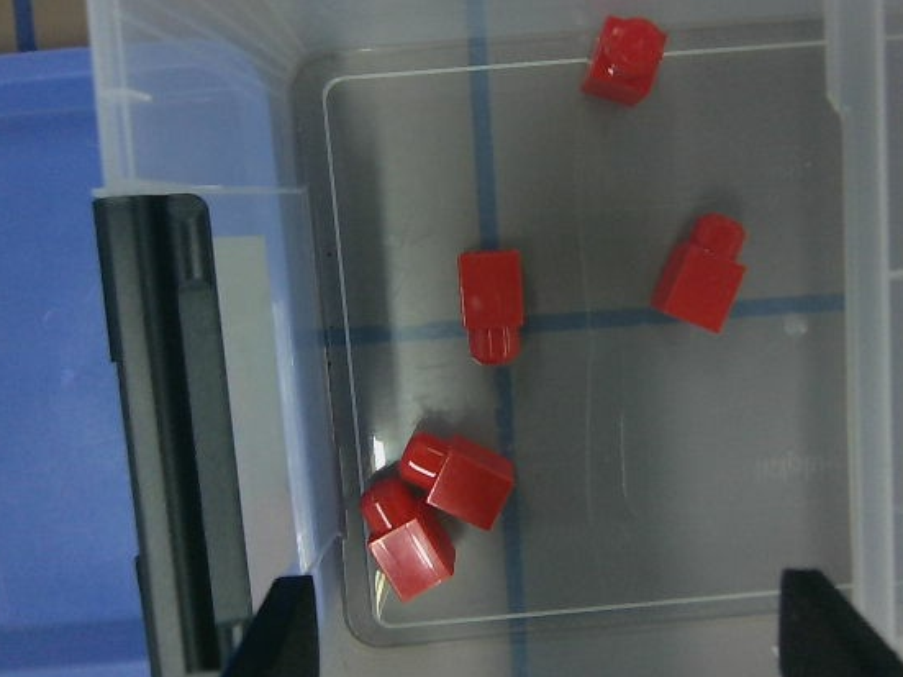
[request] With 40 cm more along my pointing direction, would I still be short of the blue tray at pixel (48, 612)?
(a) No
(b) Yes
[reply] (a) No
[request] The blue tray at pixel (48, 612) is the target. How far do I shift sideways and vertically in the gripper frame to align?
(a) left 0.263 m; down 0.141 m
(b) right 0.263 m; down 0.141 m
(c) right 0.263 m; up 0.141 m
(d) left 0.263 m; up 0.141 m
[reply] (a) left 0.263 m; down 0.141 m
